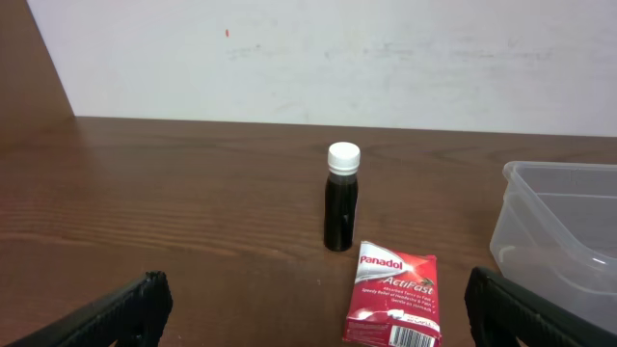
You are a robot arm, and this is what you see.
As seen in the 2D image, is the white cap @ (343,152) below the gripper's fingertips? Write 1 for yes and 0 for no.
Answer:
0
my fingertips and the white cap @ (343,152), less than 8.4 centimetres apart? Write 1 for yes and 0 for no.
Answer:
0
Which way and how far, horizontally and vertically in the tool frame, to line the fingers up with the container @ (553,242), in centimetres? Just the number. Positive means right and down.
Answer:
[18.9, 8.1]
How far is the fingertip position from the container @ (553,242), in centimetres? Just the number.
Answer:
23.9
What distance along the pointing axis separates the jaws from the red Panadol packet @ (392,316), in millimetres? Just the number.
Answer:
91
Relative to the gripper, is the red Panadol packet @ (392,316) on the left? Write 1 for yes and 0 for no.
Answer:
0
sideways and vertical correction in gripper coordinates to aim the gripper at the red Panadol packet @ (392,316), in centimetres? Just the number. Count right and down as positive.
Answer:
[6.2, 12.5]
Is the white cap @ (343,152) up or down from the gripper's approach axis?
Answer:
down
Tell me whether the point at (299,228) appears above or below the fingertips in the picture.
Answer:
above
